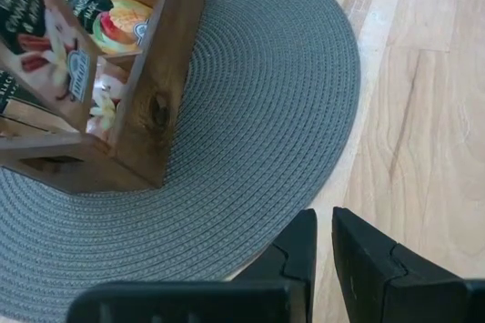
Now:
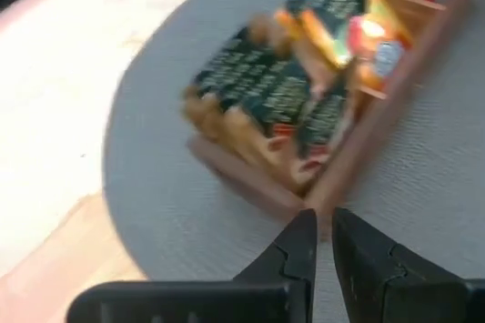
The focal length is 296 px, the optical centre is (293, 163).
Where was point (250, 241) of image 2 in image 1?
[82, 234]
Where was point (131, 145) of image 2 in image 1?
out of view
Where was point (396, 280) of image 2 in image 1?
on the gripper
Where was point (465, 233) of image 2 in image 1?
[253, 163]
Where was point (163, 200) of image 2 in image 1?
out of view
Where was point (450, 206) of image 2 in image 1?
[241, 148]
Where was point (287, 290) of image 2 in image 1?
on the gripper
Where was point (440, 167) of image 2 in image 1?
[231, 122]
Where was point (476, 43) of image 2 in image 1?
[248, 22]
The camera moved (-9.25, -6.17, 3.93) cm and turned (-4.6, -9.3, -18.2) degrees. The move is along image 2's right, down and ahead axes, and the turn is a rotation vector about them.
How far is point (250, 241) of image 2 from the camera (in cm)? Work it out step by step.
Same point in image 1: (82, 234)
Lens distortion: small
With the camera's turn undone = (82, 234) rotated by (4.6, 9.3, 18.2) degrees = (141, 149)
Parallax in x = 141 - 250 = -109 px
Pixels from centre = 141 - 293 = -152 px
Depth = (focal length · move right - pixels from centre · move ahead) / parallax = (296 · (-9.25) - (-152) · 3.93) / (-109) = (-2738 - (-597.36)) / (-109) = -2140.64 / (-109) = 19.6 cm
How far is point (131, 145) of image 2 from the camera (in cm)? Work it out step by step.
Same point in image 1: out of view, so can't triangulate
Depth by eye ≈ 23.9 cm
